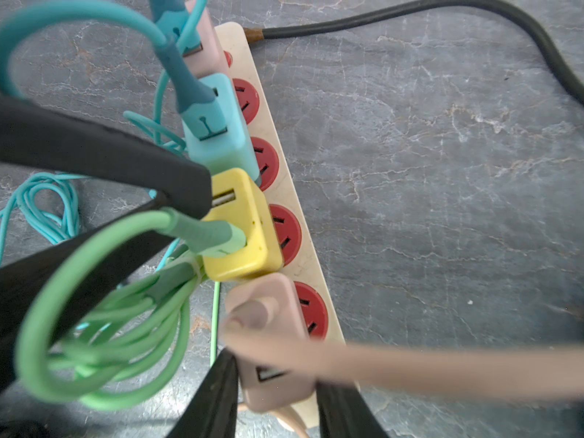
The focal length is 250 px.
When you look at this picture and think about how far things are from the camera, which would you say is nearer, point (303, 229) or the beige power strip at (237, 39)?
point (303, 229)
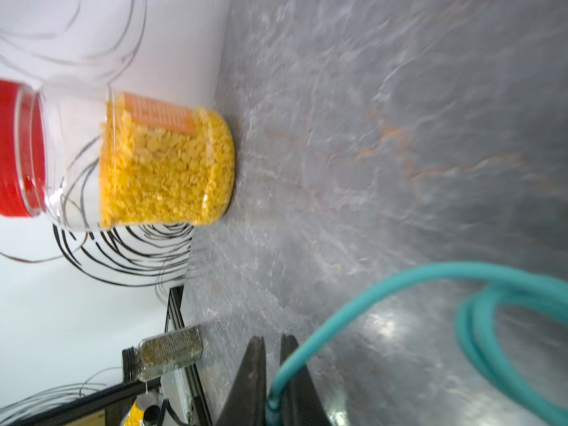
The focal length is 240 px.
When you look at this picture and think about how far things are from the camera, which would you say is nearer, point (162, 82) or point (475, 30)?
point (475, 30)
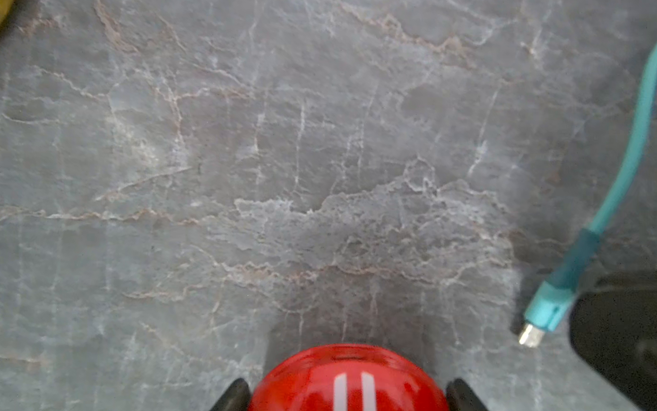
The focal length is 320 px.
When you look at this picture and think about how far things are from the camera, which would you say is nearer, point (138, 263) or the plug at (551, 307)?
the plug at (551, 307)
